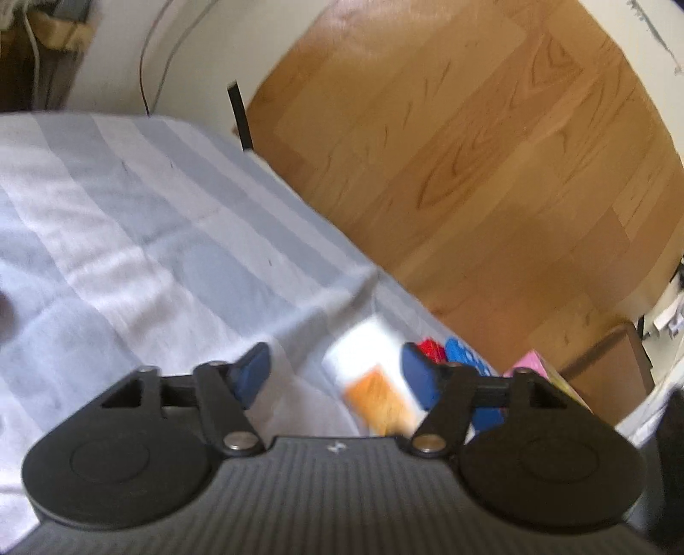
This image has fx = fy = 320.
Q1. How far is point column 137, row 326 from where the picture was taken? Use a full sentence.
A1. Point column 137, row 326 is at a depth of 14.8 cm.

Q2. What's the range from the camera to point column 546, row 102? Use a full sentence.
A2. The picture puts point column 546, row 102 at a depth of 32.8 cm.

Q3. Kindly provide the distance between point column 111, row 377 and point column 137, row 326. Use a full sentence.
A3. Measured point to point, point column 111, row 377 and point column 137, row 326 are 3.7 cm apart.

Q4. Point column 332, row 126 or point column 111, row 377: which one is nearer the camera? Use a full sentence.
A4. Measured from the camera, the closer of point column 332, row 126 and point column 111, row 377 is point column 111, row 377.

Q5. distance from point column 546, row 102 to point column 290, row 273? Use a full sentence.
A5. The distance separating point column 546, row 102 and point column 290, row 273 is roughly 41.6 cm.

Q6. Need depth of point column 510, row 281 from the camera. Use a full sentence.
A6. Point column 510, row 281 has a depth from the camera of 45.2 cm.

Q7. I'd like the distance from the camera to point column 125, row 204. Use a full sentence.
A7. The camera is separated from point column 125, row 204 by 20.7 cm.

